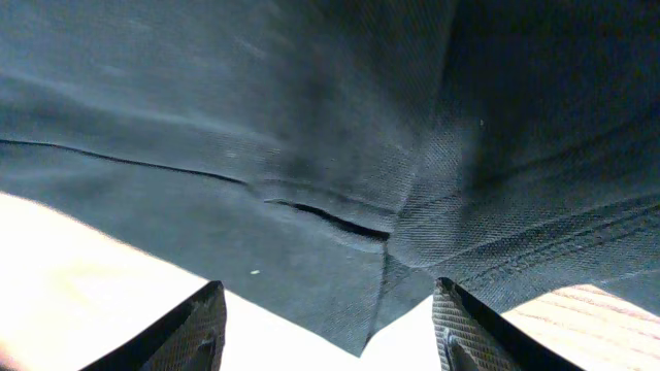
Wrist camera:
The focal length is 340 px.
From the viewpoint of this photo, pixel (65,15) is 11 cm away.
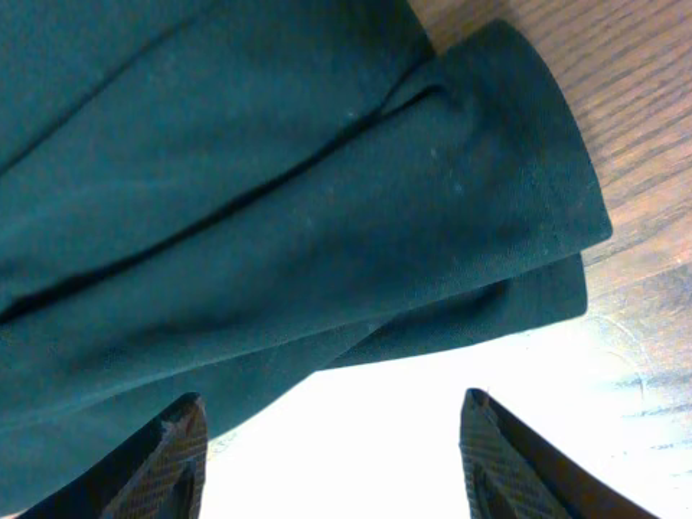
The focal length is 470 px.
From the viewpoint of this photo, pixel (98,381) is 23 cm away.
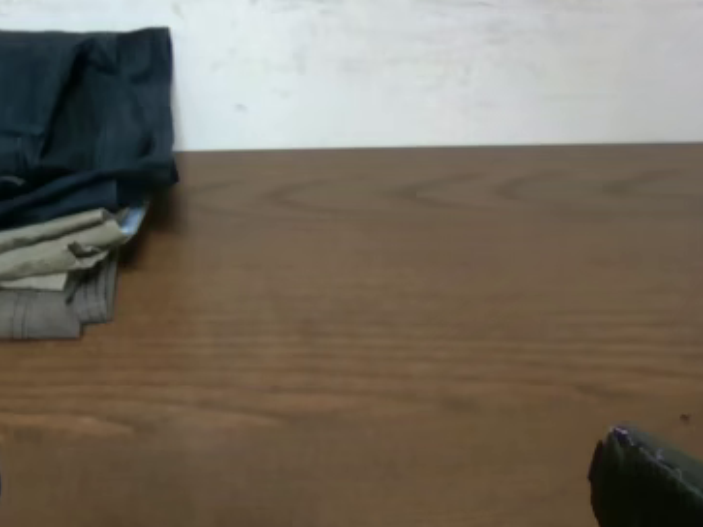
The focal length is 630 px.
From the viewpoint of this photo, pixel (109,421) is 31 cm away.
